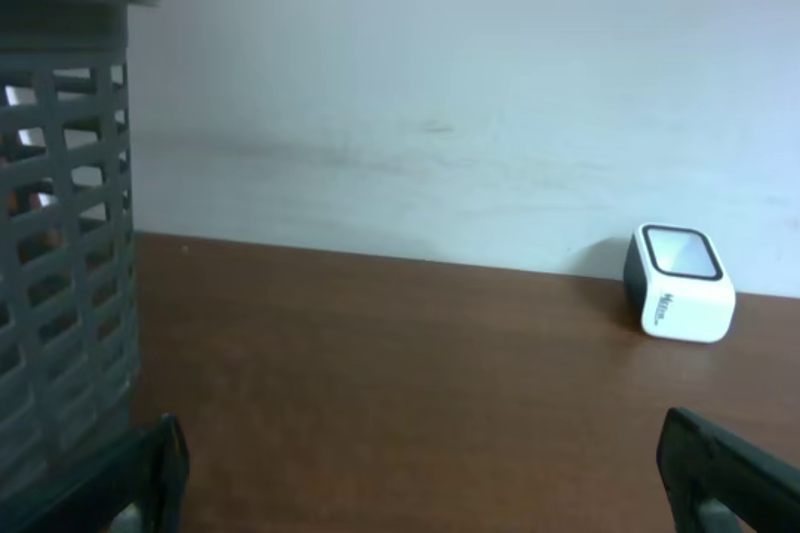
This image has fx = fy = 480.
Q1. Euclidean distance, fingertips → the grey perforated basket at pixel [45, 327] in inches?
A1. 9.4

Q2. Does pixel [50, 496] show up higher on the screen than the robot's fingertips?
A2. no

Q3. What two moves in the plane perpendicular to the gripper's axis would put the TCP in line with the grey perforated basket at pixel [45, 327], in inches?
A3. 7.6 left and 2.4 down

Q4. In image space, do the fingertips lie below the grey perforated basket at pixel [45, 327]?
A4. yes

